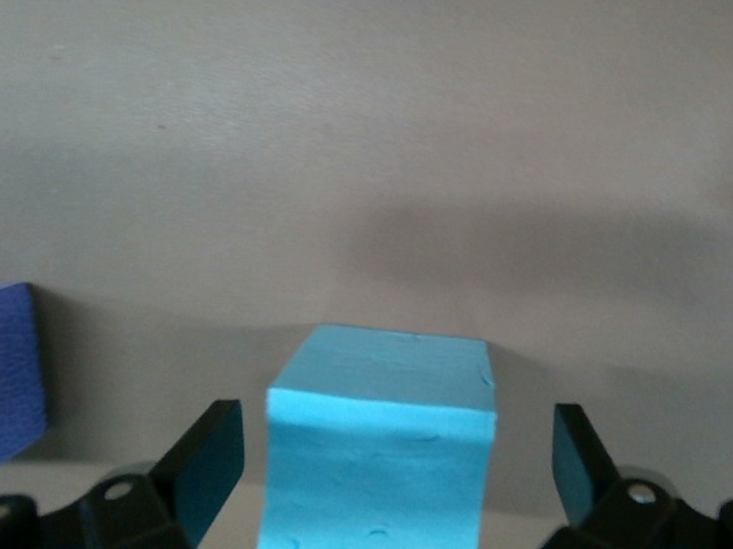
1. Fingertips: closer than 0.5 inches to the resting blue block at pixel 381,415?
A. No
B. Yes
A
